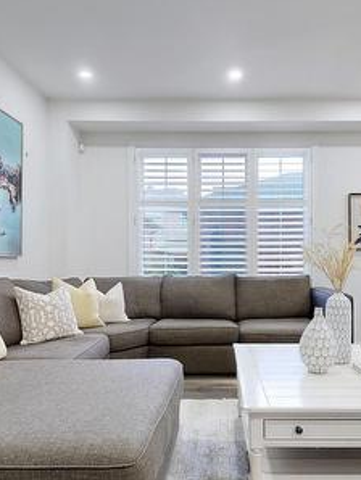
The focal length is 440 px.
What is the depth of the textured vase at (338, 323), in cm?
229.9
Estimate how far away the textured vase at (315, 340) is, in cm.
203.1
